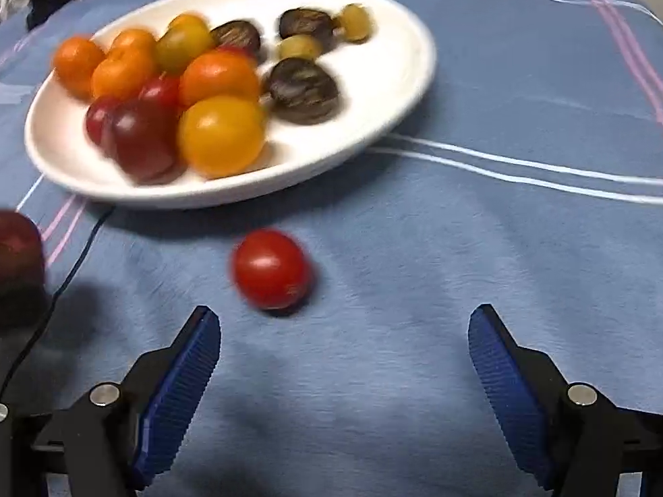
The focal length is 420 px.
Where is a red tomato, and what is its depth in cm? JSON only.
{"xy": [270, 270], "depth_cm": 13.9}
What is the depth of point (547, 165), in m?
0.200
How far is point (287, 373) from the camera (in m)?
0.136
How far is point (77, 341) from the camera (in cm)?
14.0
